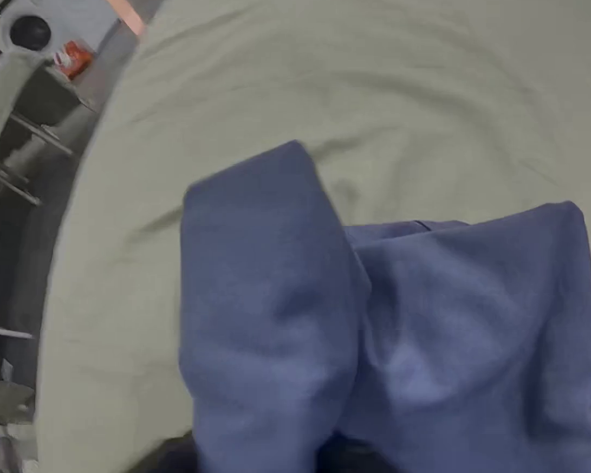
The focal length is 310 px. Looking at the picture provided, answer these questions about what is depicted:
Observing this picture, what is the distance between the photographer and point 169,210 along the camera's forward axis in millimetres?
217

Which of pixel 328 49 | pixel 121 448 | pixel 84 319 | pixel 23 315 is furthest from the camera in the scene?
pixel 23 315

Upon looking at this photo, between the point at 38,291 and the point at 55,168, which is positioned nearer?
the point at 38,291

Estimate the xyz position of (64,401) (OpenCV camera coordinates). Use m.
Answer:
(-0.189, 0.127, 0.176)

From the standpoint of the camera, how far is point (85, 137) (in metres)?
1.192

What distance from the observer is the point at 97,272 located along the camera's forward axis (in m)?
0.215

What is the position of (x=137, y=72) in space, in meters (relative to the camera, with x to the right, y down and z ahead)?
(-0.199, -0.230, 0.346)

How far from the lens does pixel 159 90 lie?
30.1 centimetres

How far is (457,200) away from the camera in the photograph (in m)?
0.168

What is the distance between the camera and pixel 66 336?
0.200 meters

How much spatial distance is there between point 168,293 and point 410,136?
0.191 m

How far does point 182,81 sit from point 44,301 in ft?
3.516

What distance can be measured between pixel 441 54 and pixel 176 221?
0.855ft

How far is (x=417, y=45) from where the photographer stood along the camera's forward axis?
235 mm

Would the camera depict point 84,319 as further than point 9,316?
No

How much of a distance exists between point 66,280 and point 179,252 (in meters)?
0.130

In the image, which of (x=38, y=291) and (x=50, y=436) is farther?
(x=38, y=291)

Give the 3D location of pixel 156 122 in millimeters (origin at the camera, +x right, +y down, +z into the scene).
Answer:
(-132, -118, 273)

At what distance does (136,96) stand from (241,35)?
139 millimetres

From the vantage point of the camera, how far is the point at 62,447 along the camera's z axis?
16.0 cm

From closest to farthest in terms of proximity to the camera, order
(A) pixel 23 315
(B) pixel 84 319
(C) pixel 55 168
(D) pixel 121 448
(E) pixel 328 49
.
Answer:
(D) pixel 121 448 → (B) pixel 84 319 → (E) pixel 328 49 → (A) pixel 23 315 → (C) pixel 55 168

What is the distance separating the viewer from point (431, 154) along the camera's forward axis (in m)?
0.185

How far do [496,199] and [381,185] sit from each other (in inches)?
2.83
